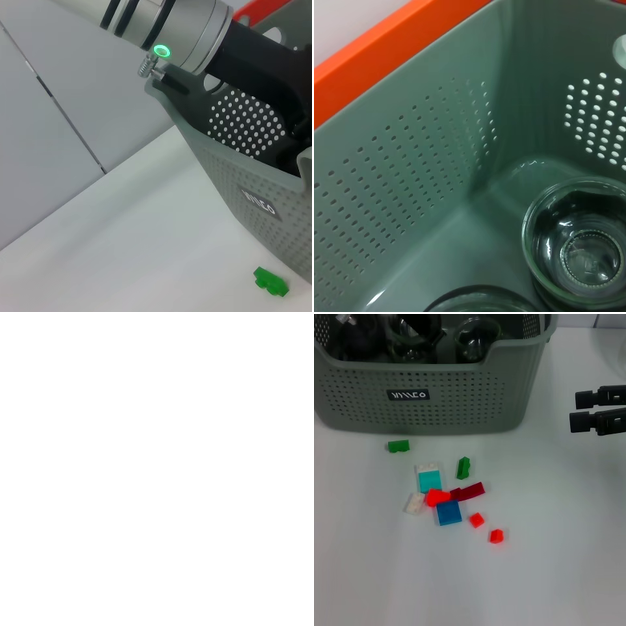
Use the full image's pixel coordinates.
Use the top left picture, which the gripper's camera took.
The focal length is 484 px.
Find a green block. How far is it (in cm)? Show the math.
Location: (270, 281)
Endpoints: (253, 272), (287, 292)
Size in the image = sqrt((287 - 253)^2 + (292 - 272)^2) = 39 px
True size: about 3.5 cm
Distance from the camera = focal length * true size / size in the image = 484 * 3.5 / 39 = 43.4 cm
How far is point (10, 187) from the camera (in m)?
0.806
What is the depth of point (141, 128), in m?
0.863
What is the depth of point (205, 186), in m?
0.648
